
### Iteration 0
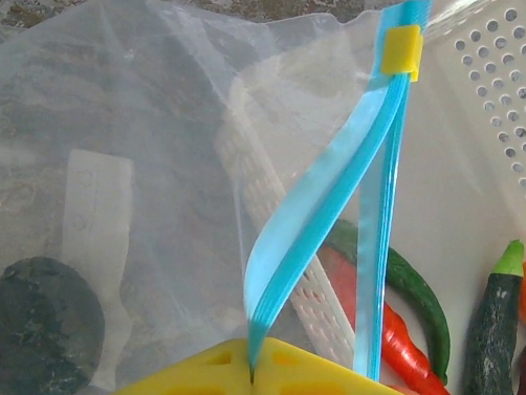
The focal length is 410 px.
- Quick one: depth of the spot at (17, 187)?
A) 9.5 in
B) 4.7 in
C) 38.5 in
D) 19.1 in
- A) 9.5 in
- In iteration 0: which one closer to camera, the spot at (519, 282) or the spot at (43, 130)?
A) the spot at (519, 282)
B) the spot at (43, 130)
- B) the spot at (43, 130)

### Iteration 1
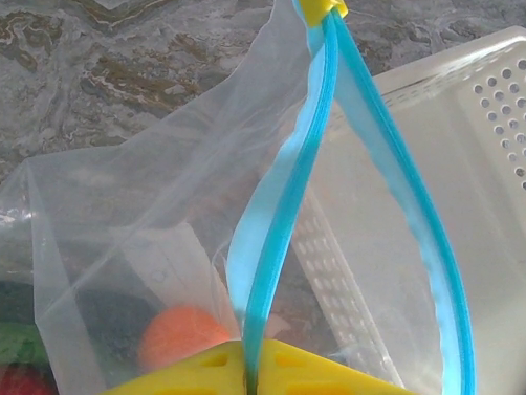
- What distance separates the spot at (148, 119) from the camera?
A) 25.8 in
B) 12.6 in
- B) 12.6 in
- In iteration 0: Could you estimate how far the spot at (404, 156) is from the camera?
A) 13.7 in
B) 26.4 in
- A) 13.7 in

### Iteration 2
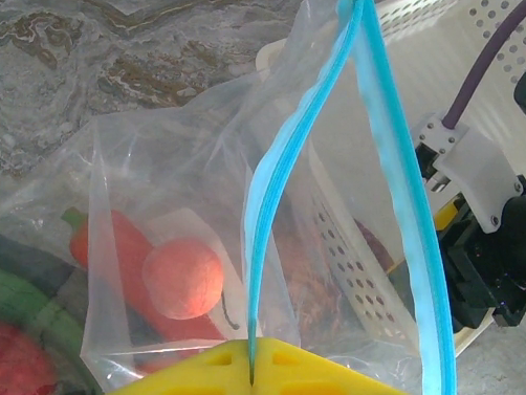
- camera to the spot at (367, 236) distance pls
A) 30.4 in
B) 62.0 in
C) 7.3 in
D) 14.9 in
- D) 14.9 in
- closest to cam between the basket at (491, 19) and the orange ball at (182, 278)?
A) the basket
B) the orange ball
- B) the orange ball
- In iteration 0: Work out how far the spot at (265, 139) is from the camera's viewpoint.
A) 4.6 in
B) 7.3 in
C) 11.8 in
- C) 11.8 in
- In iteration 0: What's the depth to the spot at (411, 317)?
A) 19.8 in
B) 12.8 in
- B) 12.8 in
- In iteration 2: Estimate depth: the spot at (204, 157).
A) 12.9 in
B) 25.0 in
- A) 12.9 in
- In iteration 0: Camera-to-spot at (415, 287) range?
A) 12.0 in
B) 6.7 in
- A) 12.0 in
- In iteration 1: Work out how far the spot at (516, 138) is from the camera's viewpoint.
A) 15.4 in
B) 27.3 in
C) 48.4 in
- A) 15.4 in
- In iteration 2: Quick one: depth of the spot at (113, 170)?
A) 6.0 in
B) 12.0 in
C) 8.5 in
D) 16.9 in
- B) 12.0 in
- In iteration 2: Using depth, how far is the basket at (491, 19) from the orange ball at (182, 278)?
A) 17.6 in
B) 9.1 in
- A) 17.6 in
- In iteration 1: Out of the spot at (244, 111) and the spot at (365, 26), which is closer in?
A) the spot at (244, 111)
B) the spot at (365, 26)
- A) the spot at (244, 111)
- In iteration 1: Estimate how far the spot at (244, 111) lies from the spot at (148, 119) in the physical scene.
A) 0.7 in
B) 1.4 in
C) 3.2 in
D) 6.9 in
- C) 3.2 in
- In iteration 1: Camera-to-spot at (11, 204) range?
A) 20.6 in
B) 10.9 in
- B) 10.9 in
